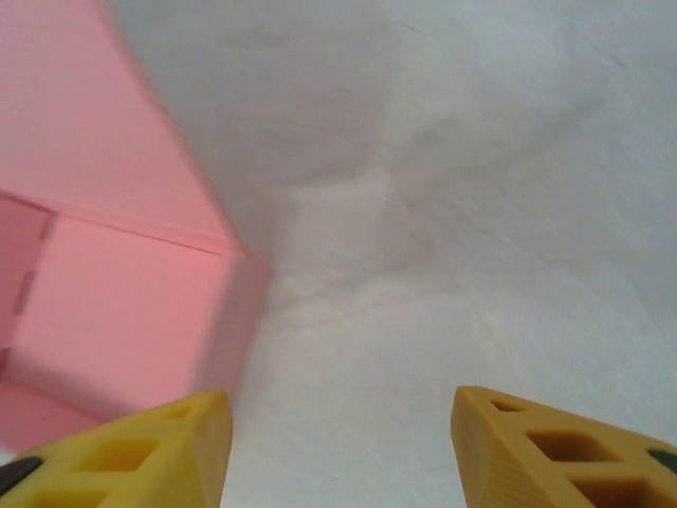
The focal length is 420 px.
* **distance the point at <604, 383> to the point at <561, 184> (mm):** 83
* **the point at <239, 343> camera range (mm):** 203
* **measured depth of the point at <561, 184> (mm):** 179
